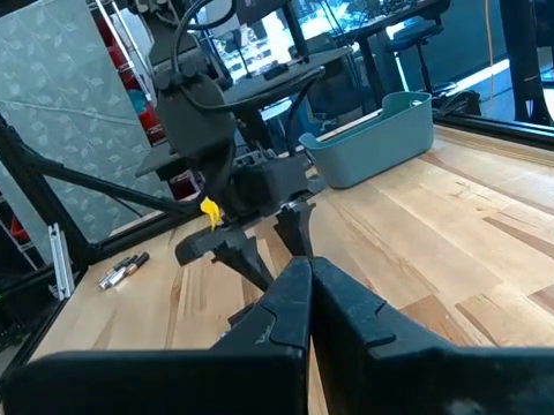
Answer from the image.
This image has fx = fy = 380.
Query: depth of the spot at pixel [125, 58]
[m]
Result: 2.16 m
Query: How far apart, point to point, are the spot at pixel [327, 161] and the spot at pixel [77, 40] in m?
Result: 2.06 m
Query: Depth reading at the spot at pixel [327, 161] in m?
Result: 0.56 m
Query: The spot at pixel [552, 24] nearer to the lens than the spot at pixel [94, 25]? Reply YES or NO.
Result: NO
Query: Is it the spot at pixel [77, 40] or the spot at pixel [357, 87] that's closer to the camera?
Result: the spot at pixel [77, 40]
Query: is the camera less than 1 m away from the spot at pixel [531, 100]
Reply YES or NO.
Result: NO
